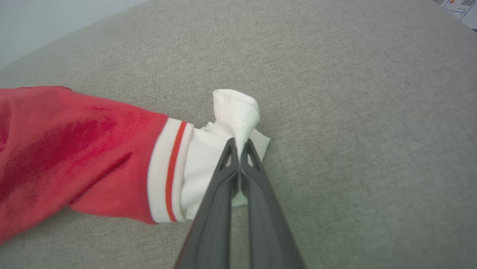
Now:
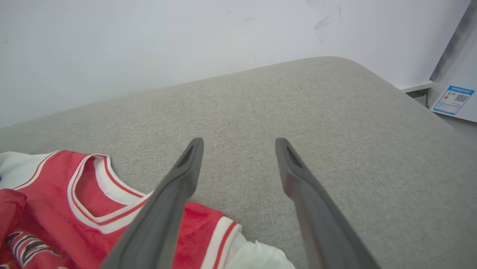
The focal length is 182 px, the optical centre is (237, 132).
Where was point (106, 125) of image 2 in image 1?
[52, 64]
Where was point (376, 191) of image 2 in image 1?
[354, 88]
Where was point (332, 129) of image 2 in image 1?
[309, 25]
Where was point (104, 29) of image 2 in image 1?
out of view
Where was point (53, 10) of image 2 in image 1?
out of view
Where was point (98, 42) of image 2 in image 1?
out of view
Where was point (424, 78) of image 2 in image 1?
out of view
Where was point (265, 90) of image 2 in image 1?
out of view
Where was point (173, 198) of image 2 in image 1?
on the gripper
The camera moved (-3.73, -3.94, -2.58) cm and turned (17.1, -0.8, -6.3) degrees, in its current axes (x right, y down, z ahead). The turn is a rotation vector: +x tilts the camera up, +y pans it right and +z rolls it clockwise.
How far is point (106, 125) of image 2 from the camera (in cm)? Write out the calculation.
Same point in image 1: (52, 64)
Lens distortion: too large to triangulate
Depth by eye ≈ 31.9 cm
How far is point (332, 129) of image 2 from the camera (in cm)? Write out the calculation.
Same point in image 1: (309, 25)
Lens distortion: small
Corrected for the turn = (309, 25) rotated by (-17.1, 0.8, 6.3) degrees = (311, 96)
Parallax in y = 96 - 129 = -33 px
Pixels from centre = 96 - 132 = -36 px
Depth = (focal length * move down - pixels from centre * move ahead) / parallax = (182 * (-3.94) - (-36) * (-2.58)) / (-33) = (-717.08 - 92.88) / (-33) = -809.96 / (-33) = 24.5 cm
